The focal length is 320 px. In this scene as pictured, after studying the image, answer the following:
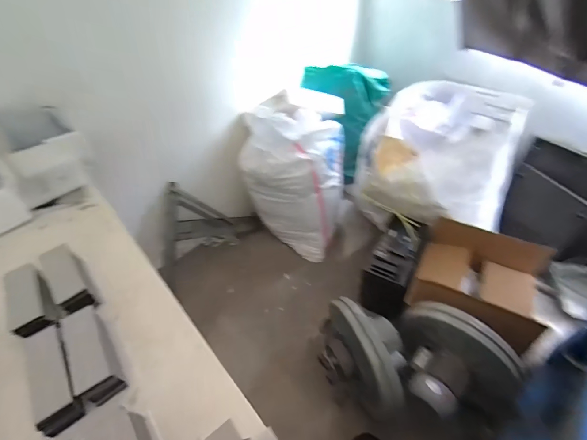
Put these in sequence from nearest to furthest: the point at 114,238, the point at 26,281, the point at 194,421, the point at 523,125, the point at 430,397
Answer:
the point at 194,421 → the point at 26,281 → the point at 114,238 → the point at 430,397 → the point at 523,125

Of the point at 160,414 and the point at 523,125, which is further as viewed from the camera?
the point at 523,125

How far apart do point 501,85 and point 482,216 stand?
1.834 feet

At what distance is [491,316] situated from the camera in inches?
40.86

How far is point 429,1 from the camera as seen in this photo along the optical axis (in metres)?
1.409

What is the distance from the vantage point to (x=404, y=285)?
1206mm

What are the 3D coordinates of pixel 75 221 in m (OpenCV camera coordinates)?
(-0.559, 0.005, 0.817)

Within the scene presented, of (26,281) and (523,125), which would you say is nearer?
(26,281)

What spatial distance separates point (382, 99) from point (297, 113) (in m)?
0.529

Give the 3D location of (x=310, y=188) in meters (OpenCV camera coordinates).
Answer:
(0.072, -0.136, 1.387)

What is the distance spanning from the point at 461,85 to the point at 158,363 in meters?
1.568

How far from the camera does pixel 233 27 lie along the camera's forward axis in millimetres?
1692

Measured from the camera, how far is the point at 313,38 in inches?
69.94

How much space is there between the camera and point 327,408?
3.678 ft

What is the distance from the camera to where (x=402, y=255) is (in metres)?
1.272

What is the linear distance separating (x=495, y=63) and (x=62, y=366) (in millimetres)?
1678

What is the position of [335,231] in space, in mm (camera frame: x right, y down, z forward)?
(220, 59, 1679)

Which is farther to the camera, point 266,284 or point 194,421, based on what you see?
point 266,284

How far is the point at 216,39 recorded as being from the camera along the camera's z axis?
1.704 meters

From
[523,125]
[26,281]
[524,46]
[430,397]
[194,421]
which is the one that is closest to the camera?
[194,421]

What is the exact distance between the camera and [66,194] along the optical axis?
3.008 feet

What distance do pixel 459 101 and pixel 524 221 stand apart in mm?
681

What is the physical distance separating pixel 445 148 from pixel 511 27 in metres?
0.471
